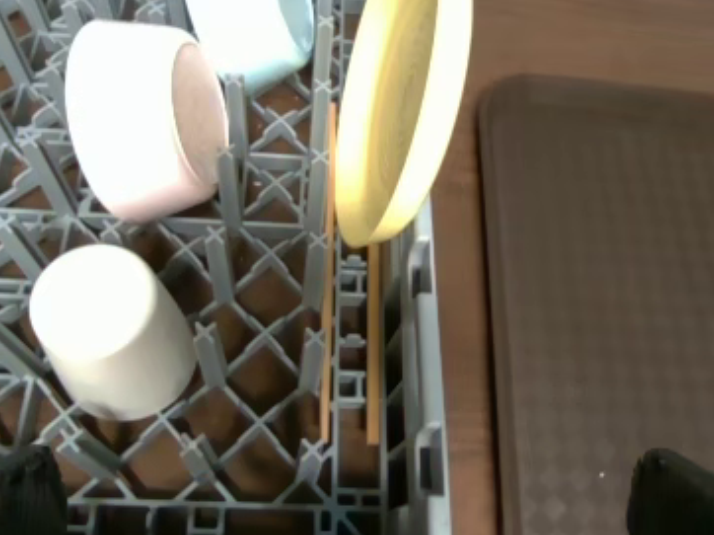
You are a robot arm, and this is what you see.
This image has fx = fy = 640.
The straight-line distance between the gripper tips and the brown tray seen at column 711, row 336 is 42.0 centimeters.
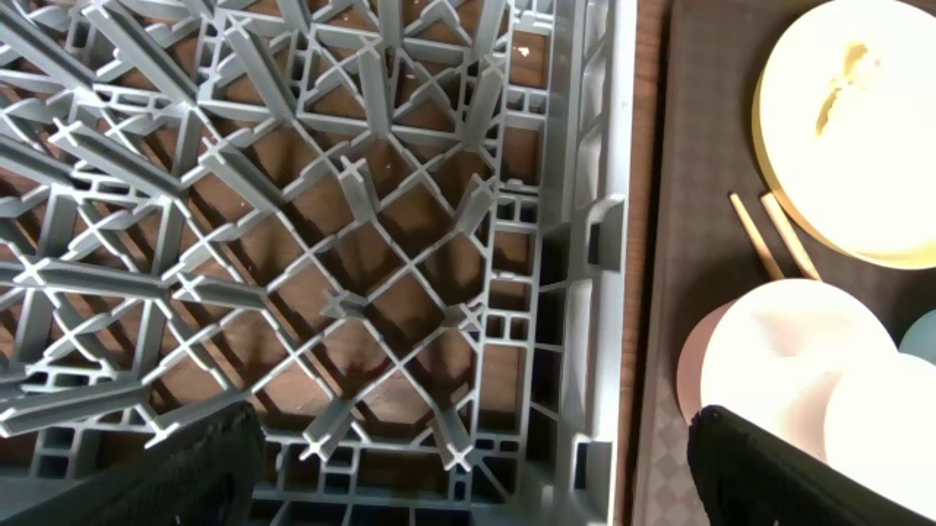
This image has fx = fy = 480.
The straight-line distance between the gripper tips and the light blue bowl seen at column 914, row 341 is 36.0 centimeters.
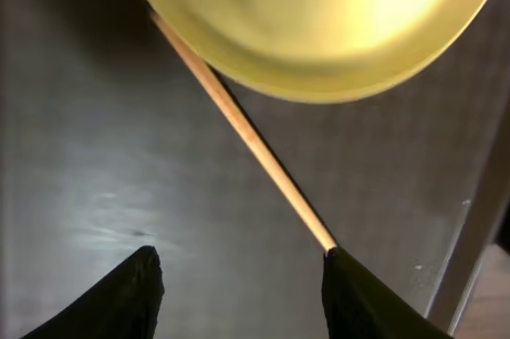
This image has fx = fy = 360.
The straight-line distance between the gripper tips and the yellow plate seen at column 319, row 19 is 13.1 centimeters.
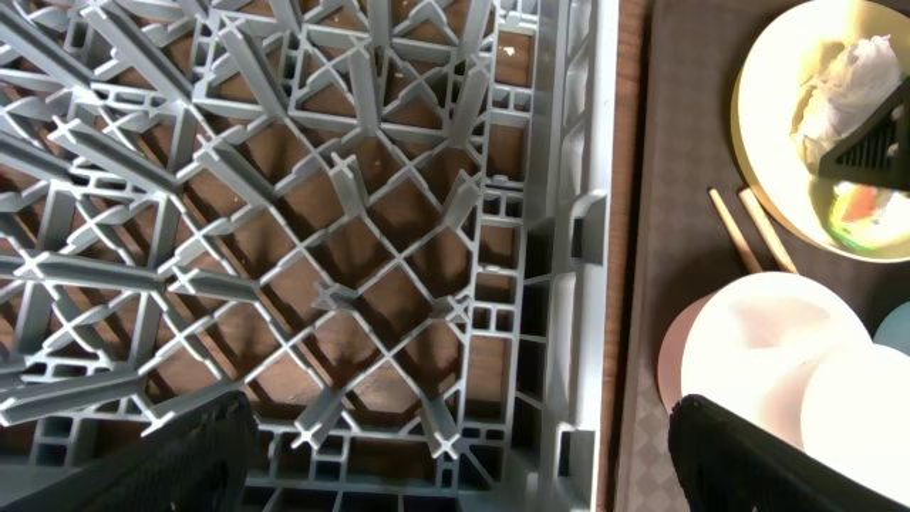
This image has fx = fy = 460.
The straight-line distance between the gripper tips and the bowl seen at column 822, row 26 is 39.2 centimeters.
